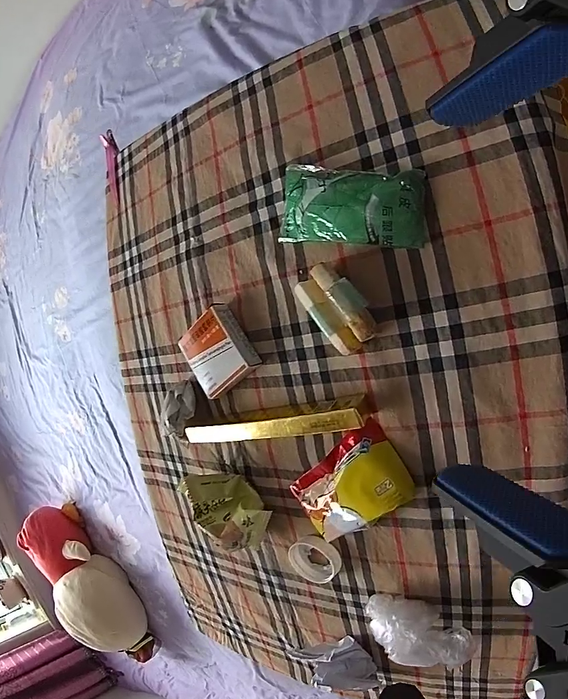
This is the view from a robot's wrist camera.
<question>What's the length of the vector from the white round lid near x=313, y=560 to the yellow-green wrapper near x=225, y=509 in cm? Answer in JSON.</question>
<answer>{"result_cm": 7.8}</answer>
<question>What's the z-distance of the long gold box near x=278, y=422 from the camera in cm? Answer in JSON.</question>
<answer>{"result_cm": 26.1}</answer>
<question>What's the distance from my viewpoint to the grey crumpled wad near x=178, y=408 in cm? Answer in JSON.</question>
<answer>{"result_cm": 31.2}</answer>
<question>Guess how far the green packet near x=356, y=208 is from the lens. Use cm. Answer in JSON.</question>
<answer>{"result_cm": 21.1}</answer>
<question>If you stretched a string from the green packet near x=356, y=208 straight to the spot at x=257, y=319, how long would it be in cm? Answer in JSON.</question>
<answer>{"result_cm": 10.4}</answer>
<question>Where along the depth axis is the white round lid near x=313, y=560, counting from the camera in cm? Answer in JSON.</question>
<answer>{"result_cm": 29.1}</answer>
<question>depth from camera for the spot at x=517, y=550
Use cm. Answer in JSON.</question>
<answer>{"result_cm": 7.5}</answer>
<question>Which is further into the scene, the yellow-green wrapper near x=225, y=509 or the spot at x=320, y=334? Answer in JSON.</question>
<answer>{"result": "yellow-green wrapper near x=225, y=509"}</answer>
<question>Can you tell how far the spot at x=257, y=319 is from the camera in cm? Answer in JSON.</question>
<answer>{"result_cm": 27.8}</answer>
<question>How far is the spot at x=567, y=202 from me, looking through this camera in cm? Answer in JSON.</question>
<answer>{"result_cm": 16.1}</answer>
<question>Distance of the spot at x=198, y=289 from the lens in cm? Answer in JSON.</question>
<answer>{"result_cm": 30.7}</answer>
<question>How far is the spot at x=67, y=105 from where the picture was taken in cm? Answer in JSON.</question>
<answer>{"result_cm": 82.0}</answer>
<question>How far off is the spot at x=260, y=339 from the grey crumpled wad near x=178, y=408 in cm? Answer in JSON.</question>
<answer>{"result_cm": 9.1}</answer>
